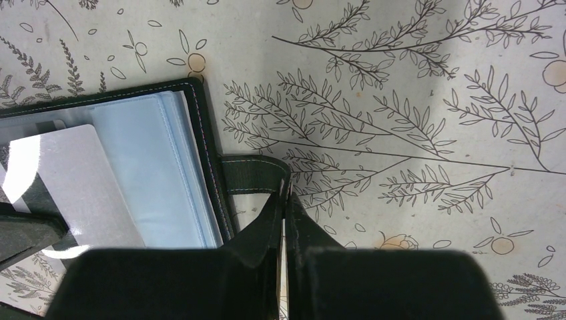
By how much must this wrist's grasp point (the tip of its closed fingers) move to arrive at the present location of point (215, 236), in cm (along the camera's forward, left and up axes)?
(1.6, 3.9, -2.4)

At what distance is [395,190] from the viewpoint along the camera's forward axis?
137mm

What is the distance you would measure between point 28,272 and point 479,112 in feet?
1.095

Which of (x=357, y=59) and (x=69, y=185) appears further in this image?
(x=69, y=185)

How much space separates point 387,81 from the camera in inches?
4.82

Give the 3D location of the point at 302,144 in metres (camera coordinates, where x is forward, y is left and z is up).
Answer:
(0.141, -0.008, 0.009)

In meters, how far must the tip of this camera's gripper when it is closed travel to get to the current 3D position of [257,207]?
0.019

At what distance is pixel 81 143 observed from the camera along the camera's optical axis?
0.162 metres

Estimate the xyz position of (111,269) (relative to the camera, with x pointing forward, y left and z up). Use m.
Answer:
(0.032, 0.019, -0.012)

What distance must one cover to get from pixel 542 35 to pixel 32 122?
0.254 m

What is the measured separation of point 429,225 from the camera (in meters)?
0.139

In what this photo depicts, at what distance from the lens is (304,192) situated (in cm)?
14.9

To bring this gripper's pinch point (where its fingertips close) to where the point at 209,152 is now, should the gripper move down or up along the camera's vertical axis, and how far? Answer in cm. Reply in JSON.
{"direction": "up", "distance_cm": 2.4}

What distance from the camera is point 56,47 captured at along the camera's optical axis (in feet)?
0.516

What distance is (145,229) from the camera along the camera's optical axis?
7.11 inches

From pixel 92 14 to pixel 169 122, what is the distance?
0.222 ft

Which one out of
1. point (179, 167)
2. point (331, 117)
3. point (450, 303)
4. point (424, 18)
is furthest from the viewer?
point (179, 167)

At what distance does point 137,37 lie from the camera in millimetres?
144

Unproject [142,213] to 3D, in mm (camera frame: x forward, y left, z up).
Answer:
(176, 88, -30)

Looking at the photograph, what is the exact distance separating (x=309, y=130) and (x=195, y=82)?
0.199ft

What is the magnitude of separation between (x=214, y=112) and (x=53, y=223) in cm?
11.6

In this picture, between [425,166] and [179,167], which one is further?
[179,167]

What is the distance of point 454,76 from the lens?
0.116 metres

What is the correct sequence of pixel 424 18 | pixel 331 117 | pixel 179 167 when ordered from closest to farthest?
pixel 424 18 → pixel 331 117 → pixel 179 167

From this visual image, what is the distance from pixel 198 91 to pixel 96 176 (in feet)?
0.278

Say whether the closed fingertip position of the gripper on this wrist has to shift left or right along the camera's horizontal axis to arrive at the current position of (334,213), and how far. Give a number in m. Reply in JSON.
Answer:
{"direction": "right", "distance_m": 0.026}

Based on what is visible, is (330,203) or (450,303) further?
(330,203)
